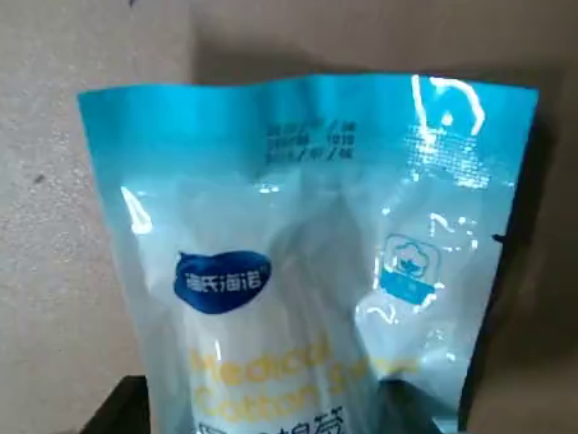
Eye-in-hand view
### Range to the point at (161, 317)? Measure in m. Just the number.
0.108

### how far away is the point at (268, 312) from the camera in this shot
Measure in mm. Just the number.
105

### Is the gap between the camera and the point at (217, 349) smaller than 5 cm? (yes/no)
no

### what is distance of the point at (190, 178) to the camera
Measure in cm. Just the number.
9.5

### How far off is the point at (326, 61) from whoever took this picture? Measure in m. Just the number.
0.105

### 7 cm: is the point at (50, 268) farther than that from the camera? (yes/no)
yes

